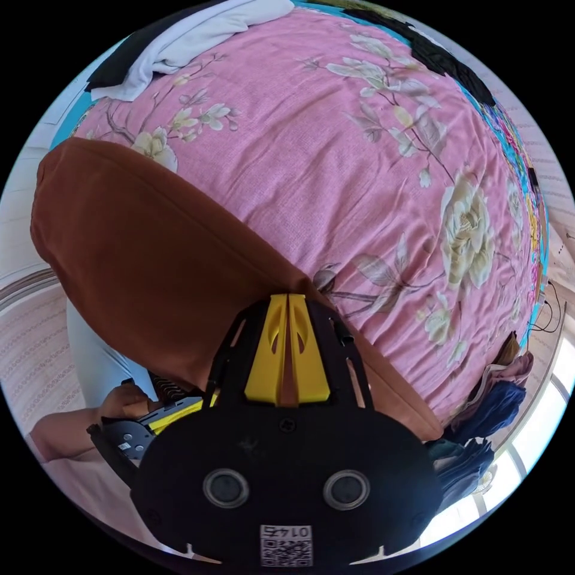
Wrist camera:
The spot at pixel (369, 214) is how far from the camera? [cm] Answer in JSON.
=> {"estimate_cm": 12.5}
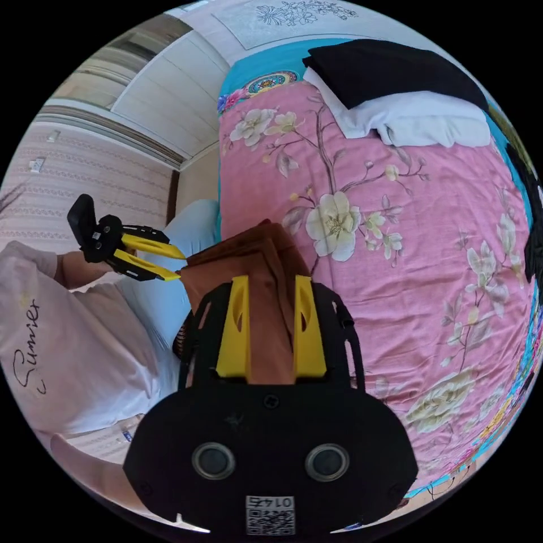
The spot at pixel (413, 298) is how far from the camera? [cm] Answer in JSON.
=> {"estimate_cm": 15.9}
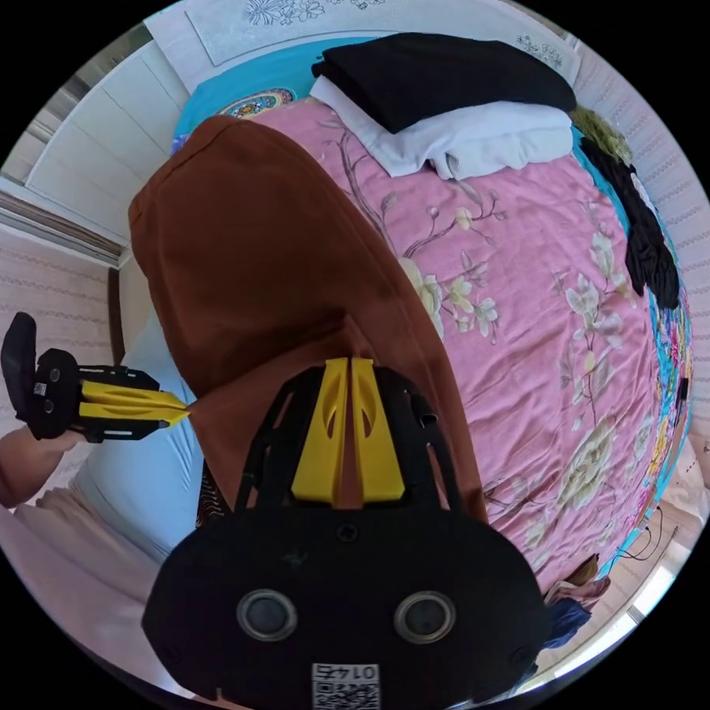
The spot at pixel (502, 463) is how far from the camera? [cm] Answer in JSON.
=> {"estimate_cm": 19.0}
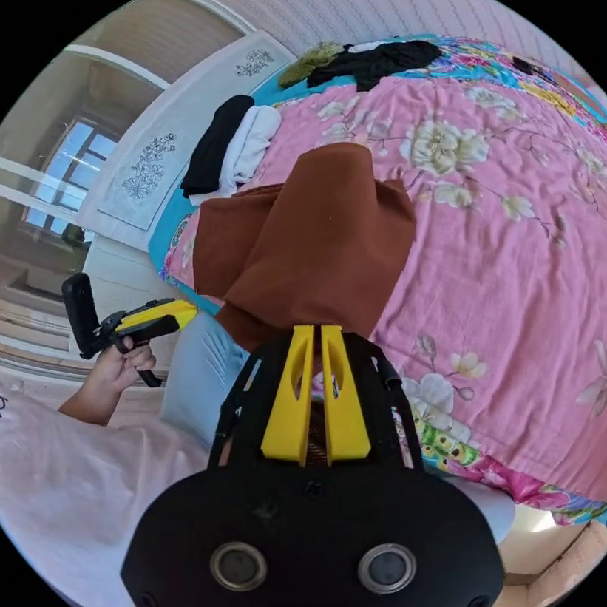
The spot at pixel (435, 410) is how far from the camera? [cm] Answer in JSON.
=> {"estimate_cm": 16.3}
